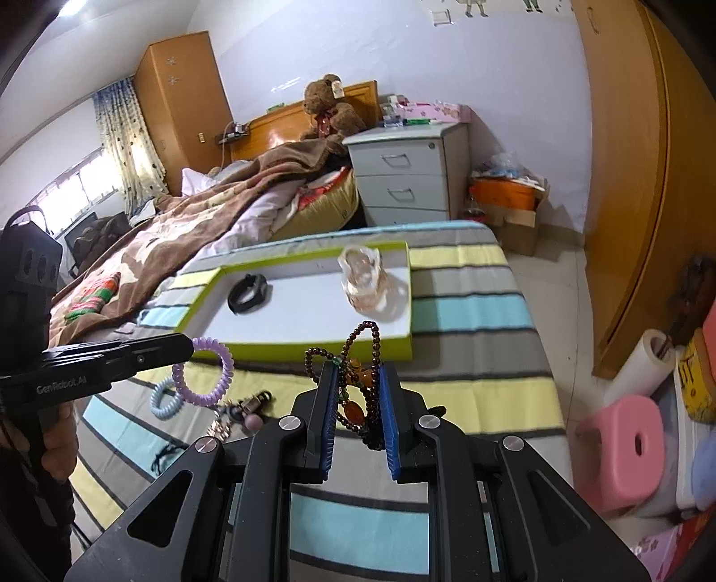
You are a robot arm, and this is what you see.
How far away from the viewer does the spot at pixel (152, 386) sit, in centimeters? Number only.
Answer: 26.4
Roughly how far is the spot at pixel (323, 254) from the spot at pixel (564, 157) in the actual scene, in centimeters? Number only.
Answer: 125.7
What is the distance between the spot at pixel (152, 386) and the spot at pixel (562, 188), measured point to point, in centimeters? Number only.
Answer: 154.8
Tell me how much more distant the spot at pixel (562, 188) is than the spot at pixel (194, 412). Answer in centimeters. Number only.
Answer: 72.6
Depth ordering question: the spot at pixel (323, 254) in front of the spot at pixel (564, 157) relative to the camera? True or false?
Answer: True
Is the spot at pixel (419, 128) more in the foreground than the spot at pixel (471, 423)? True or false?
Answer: False
